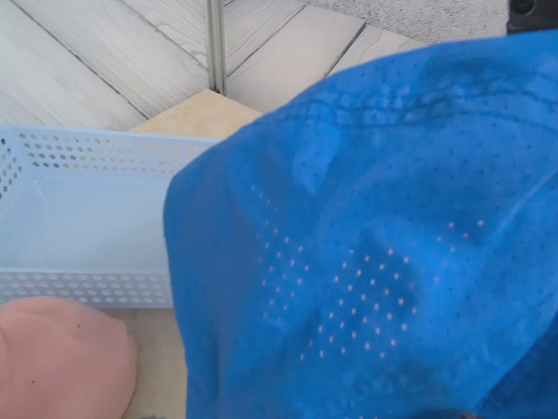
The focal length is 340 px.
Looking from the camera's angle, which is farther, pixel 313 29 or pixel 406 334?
pixel 313 29

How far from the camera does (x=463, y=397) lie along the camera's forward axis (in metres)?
0.079

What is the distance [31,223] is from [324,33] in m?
0.574

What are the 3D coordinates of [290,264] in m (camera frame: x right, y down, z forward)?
(0.003, 0.014, 0.091)

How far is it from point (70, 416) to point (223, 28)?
713 mm

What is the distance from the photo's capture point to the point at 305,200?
0.308 ft

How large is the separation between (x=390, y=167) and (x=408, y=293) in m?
0.030

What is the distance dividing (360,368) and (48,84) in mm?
640

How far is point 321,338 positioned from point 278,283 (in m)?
0.017

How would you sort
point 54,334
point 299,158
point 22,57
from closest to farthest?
point 299,158
point 54,334
point 22,57

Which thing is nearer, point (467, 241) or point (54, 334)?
point (467, 241)

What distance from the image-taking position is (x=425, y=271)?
0.077 meters

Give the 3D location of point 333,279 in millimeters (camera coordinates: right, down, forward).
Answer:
(14, 17, 86)

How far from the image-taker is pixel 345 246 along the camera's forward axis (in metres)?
0.086

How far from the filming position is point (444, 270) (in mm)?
77

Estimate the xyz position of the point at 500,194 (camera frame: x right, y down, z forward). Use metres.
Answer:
(0.051, -0.003, 0.075)

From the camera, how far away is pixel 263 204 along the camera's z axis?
0.100 meters

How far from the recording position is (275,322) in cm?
9.1

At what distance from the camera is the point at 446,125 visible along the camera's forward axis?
0.272ft

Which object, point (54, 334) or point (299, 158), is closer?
point (299, 158)

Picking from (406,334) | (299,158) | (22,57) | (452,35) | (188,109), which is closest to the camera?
(406,334)

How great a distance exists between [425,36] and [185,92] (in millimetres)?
505

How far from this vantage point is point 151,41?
2.255 ft
